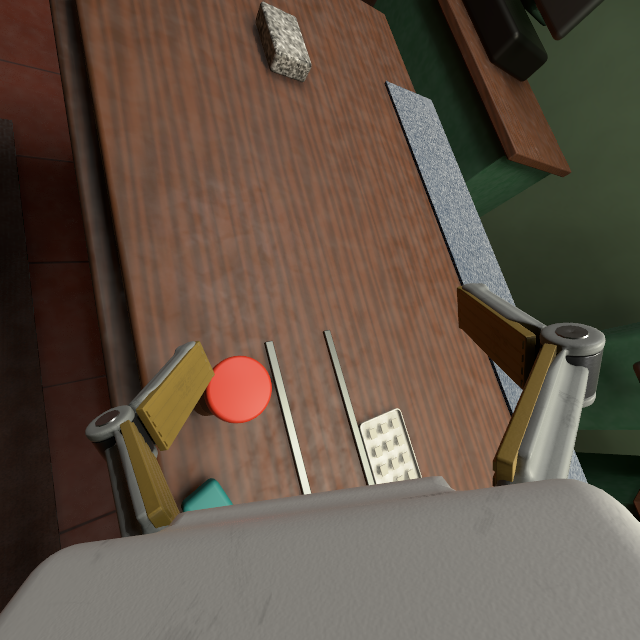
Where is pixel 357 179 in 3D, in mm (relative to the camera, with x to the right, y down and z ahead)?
(97, -364, 785)

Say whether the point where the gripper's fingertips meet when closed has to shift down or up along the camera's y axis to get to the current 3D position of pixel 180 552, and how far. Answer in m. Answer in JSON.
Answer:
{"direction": "down", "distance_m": 0.029}

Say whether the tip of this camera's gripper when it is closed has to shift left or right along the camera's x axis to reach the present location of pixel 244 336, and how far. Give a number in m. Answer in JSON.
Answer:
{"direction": "left", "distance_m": 0.131}

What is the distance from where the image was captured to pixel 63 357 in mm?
1049

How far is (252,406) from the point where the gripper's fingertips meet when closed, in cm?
17.3

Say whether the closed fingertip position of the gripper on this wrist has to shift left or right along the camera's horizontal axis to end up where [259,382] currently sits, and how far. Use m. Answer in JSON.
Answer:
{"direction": "left", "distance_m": 0.068}

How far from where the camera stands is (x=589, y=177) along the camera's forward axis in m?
2.177

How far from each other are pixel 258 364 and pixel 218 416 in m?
0.064

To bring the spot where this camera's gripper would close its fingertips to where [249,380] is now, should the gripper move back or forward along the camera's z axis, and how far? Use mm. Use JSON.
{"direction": "forward", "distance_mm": 141}

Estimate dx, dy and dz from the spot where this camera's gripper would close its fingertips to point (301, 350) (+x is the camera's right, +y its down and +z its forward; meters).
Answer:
(-0.038, 0.049, 0.383)

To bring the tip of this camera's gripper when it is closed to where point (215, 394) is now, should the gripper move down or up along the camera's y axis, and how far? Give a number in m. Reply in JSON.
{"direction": "down", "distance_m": 0.065}

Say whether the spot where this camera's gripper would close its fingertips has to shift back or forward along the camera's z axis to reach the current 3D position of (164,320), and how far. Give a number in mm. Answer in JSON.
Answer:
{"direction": "forward", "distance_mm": 282}

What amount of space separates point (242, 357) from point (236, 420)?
63 mm

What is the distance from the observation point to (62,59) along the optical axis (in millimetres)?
544

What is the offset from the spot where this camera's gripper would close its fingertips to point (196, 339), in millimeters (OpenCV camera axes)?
(-195, 23, 297)

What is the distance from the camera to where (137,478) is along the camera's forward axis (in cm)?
8.9

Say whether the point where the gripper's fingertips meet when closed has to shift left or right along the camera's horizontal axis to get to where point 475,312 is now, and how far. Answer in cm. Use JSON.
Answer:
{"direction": "right", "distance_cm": 7.0}

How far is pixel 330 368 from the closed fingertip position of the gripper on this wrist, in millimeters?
412

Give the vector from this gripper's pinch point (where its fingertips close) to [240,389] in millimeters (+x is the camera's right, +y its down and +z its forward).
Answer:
(-84, 63, 134)

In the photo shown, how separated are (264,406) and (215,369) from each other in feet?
0.206
